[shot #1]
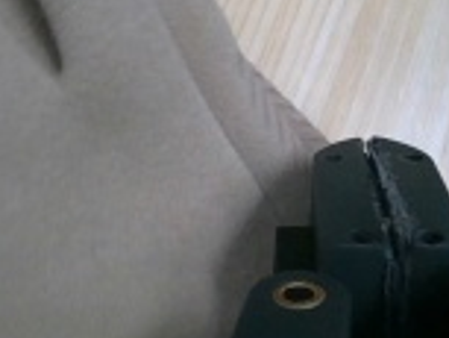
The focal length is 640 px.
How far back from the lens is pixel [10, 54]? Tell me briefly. Seen from the camera, pixel [10, 54] lies at a depth of 10.4cm.
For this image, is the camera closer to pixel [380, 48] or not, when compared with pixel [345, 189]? No.
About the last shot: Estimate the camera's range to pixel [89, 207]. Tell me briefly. Measured from the camera, pixel [89, 207] is 10.6cm away.
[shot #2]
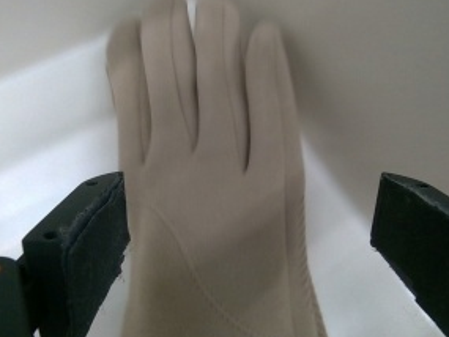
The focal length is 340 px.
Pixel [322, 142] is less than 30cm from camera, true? Yes.
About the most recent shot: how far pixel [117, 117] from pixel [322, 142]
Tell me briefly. The distance separating pixel [117, 117] and pixel [322, 142] is roughly 11.0cm.
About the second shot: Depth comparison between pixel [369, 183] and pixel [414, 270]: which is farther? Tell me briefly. Seen from the camera, of pixel [369, 183] and pixel [414, 270] the further one is pixel [369, 183].
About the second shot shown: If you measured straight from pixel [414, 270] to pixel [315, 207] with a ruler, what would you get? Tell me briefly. From pixel [414, 270] to pixel [315, 207] it is 9.9cm.
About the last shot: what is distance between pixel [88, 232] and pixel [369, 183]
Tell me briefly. Straight-line distance, pixel [88, 232] to pixel [369, 183]: 14.8cm.
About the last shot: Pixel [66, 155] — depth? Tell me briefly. From the lens, pixel [66, 155] is about 17.8cm away.
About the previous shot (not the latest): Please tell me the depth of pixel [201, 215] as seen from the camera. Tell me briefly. The distance between the lens and pixel [201, 215] is 10.0cm.
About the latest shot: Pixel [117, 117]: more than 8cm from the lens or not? Yes.
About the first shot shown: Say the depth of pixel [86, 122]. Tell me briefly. The depth of pixel [86, 122] is 10.2cm.
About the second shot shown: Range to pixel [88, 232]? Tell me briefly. Pixel [88, 232] is at a depth of 7.3cm.
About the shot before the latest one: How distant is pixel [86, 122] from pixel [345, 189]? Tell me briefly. The 3D distance between pixel [345, 189] and pixel [86, 122] comes to 4.1cm.
